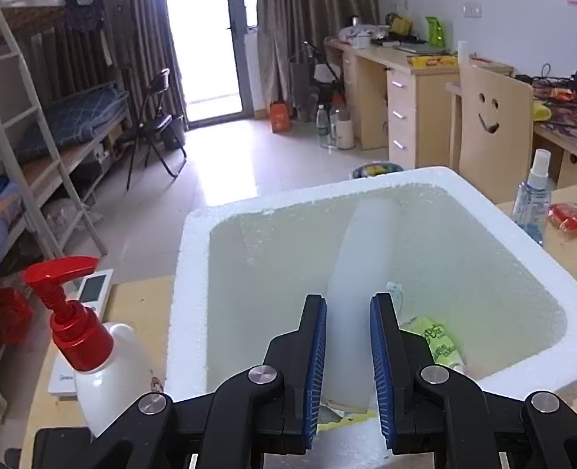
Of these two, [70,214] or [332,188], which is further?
[70,214]

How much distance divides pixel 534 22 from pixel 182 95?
3141 mm

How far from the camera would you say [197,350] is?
13.5 cm

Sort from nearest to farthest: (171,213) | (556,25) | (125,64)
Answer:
(556,25) < (171,213) < (125,64)

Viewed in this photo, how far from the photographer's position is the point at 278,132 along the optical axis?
122.48 inches

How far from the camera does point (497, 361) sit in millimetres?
177

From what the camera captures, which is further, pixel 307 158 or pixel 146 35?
pixel 146 35

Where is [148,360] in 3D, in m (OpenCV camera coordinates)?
(-0.083, 0.073, 0.193)

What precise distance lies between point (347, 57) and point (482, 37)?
1079 millimetres

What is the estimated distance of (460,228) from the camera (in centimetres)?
19.9

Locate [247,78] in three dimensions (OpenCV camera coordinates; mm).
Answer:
(-452, -1552, 3409)

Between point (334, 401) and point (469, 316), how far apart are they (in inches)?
5.60

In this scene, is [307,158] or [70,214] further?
[307,158]

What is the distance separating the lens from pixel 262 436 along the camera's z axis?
0.219ft

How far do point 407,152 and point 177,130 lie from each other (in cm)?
211.3

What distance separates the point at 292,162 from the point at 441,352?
7.760 ft

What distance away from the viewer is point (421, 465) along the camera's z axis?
9.6 centimetres

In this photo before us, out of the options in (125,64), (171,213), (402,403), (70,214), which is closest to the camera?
(402,403)

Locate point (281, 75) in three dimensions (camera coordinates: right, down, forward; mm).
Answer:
(-98, -1475, 3170)

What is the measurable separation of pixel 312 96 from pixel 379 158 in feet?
3.251

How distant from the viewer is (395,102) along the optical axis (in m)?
1.716

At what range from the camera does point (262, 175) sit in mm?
2443

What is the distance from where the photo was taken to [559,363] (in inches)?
3.83
